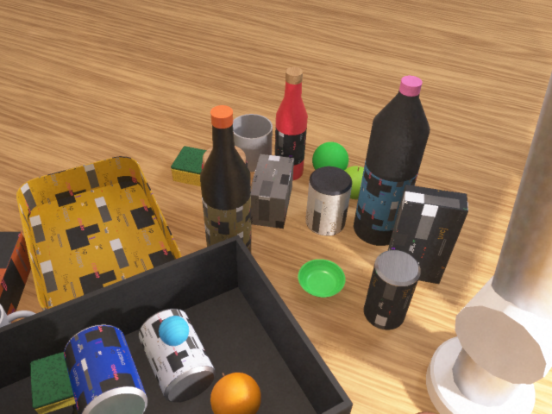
* **Euclidean distance the bottle seen at 225,185 to the can seen at 391,289:** 28 centimeters
* **the bottle seen at 225,185 depth:** 76 centimeters
* **the spot at pixel 392,293 or the spot at pixel 78,242 in front:** The spot at pixel 392,293
* **camera range to the can seen at 391,289:** 75 centimeters
* **the spot at pixel 392,205 depth estimate:** 88 centimeters
* **the spot at pixel 138,272 z distance from camera:** 89 centimeters
* **the spot at pixel 40,102 camera range:** 124 centimeters
